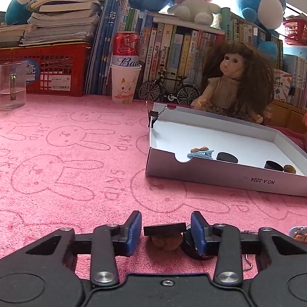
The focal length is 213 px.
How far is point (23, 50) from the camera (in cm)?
43.0
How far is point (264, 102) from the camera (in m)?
0.481
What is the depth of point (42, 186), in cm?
19.1
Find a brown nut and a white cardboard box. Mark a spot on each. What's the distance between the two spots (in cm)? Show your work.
Brown nut: at (165, 241), depth ~ 15.2 cm
White cardboard box: at (237, 181), depth ~ 25.2 cm
Gap across the image ~ 9.5 cm
Depth gap = 25.2 - 15.2 = 10.0 cm
Straight-line distance = sqrt(gap across the image**2 + depth gap**2) = sqrt(9.5**2 + 10.0**2) = 13.8 cm
